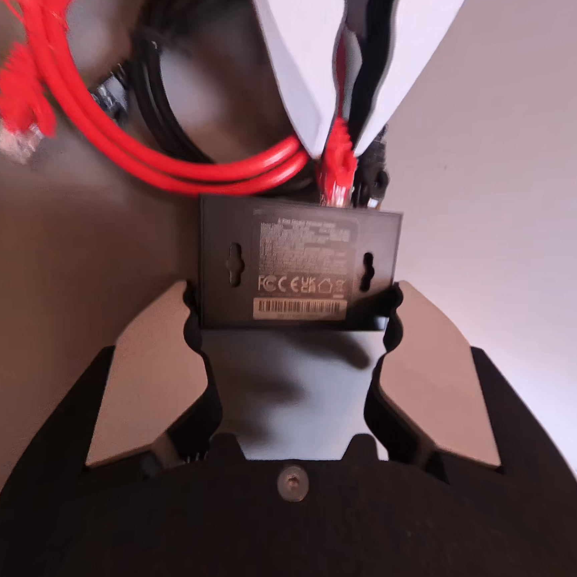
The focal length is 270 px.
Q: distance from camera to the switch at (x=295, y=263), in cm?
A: About 11.0cm from the camera.
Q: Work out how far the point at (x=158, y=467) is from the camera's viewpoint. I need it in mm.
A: About 60mm from the camera.
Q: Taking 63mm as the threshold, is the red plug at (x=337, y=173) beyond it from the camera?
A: yep
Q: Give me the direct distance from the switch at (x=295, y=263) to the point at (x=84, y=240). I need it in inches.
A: Close to 4.5in.
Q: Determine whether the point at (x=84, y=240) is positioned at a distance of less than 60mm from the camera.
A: nope
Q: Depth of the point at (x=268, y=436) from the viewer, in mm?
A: I'd estimate 146mm.
